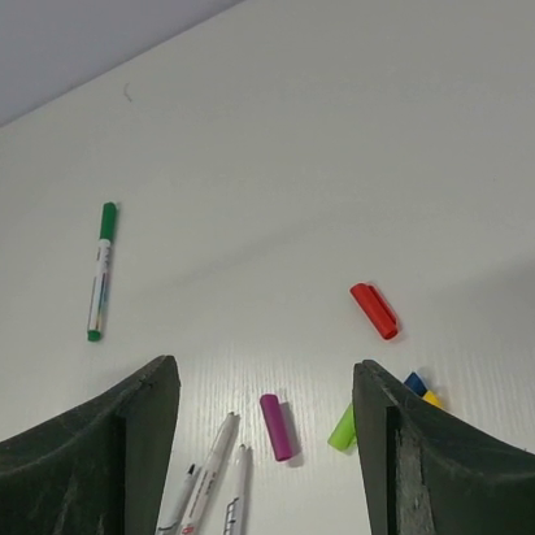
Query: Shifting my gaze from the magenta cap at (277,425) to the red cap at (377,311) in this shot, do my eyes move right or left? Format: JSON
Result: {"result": "right"}
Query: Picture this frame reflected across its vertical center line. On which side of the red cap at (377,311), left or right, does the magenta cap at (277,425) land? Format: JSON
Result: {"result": "right"}
